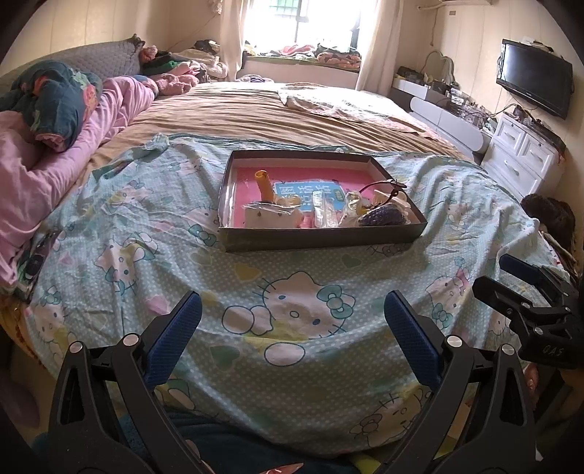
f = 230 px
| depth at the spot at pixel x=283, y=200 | 0.293 m |
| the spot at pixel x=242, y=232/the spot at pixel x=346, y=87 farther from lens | the spot at pixel x=346, y=87 |
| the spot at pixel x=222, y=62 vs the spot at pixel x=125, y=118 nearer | the spot at pixel x=125, y=118 |
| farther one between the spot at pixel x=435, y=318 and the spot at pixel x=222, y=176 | the spot at pixel x=222, y=176 |
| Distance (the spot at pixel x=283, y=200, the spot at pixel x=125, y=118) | 0.865 m |
